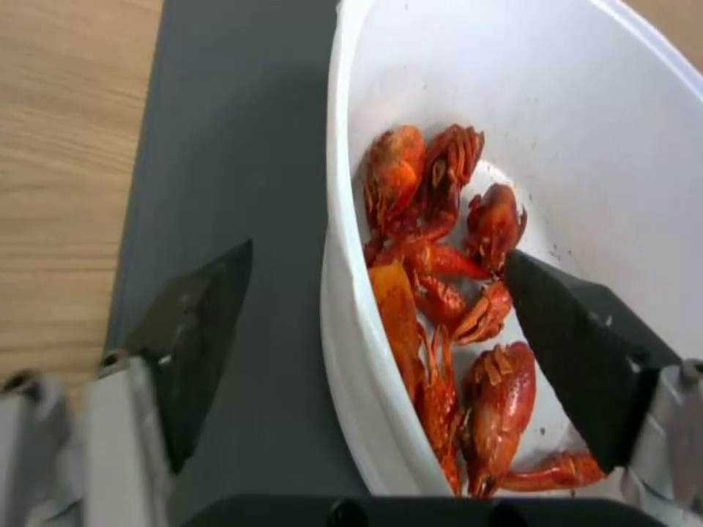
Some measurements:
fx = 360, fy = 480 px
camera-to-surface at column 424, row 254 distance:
17.8 centimeters
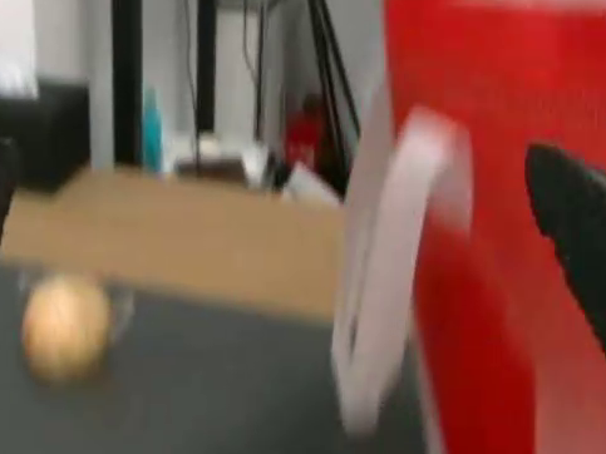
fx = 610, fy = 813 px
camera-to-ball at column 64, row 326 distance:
49.2 centimeters
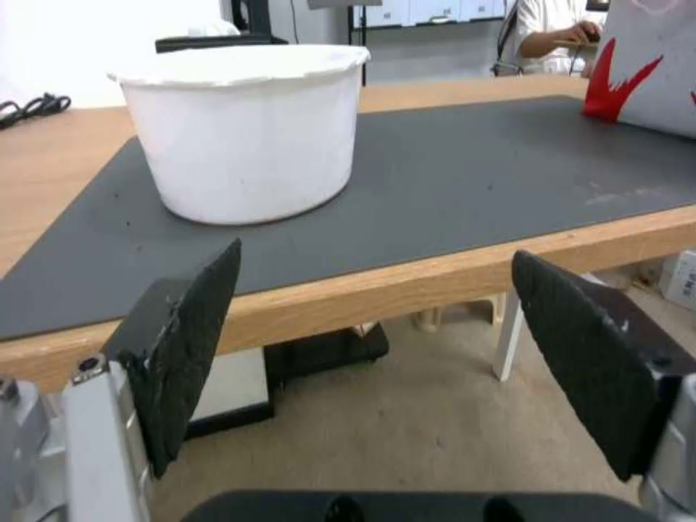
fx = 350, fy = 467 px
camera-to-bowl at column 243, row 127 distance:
25.8 centimeters
